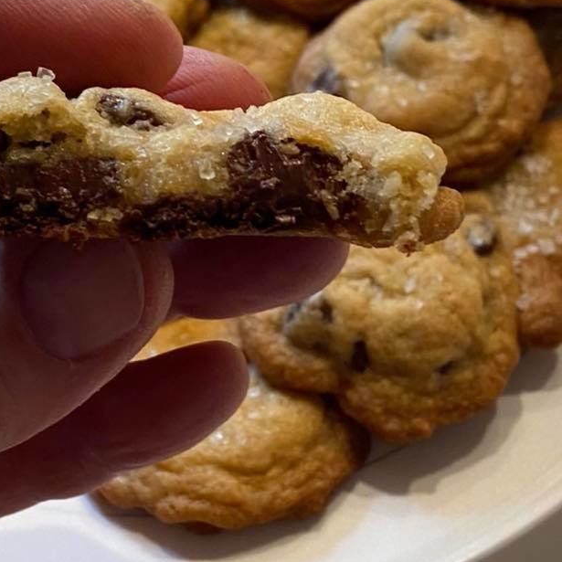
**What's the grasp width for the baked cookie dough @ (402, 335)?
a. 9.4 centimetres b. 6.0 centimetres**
b

